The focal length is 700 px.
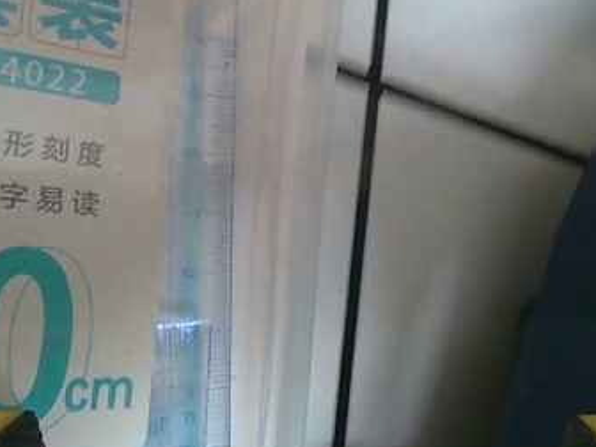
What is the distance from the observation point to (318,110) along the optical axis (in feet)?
0.46

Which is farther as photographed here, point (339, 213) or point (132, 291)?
point (339, 213)

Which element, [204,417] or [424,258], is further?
[424,258]

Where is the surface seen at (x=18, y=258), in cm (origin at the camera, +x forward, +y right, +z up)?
(9.7, -3.9, -0.5)

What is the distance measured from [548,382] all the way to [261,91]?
0.08 m

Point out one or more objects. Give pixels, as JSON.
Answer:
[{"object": "clear plastic packet", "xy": [27, 119]}]

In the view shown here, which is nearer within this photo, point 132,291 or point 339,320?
point 132,291

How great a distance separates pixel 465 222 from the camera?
0.544 ft

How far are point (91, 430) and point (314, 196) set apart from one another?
6.0 cm

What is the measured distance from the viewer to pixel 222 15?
124mm

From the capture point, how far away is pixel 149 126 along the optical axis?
4.36 inches

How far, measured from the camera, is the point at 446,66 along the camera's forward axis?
162mm

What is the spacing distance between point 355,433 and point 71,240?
7.4 cm

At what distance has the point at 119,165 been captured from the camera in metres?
0.11

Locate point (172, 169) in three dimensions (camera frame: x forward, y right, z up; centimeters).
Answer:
(11.4, -2.0, 0.9)

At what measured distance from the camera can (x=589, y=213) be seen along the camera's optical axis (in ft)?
0.52

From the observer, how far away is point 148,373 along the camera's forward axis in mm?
110

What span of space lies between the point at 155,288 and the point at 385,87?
7.0 centimetres
